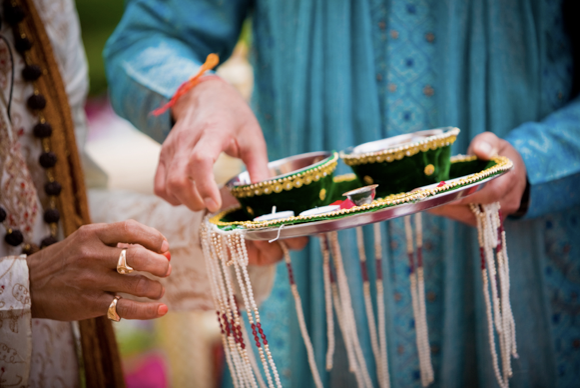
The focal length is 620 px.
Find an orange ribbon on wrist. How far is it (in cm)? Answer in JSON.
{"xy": [189, 84], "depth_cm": 71.5}
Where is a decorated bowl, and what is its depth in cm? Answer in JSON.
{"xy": [403, 160], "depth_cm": 59.5}
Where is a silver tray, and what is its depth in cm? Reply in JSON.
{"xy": [367, 216], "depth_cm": 51.1}
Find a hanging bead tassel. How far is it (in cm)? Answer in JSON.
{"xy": [423, 297], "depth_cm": 69.8}
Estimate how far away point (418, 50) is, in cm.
81.1
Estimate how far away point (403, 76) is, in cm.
81.4
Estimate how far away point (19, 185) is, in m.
0.66
